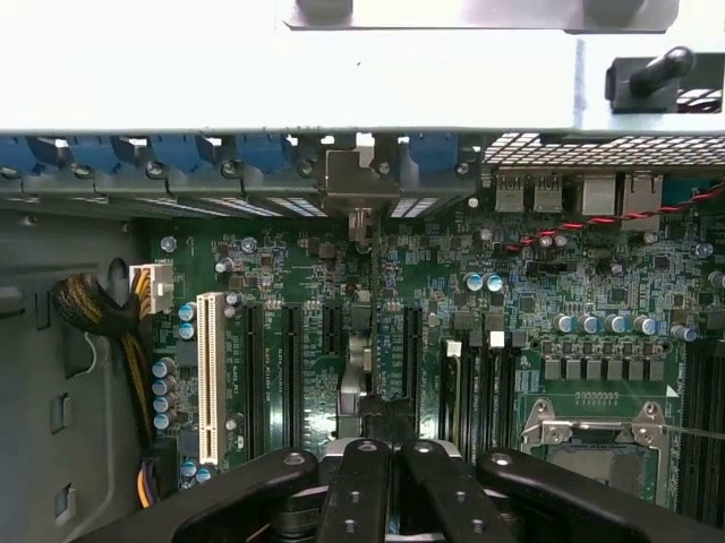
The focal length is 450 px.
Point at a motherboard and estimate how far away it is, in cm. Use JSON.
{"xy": [545, 345], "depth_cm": 22.5}
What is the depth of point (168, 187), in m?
0.120
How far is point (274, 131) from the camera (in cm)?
7.7
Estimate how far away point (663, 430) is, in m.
0.224
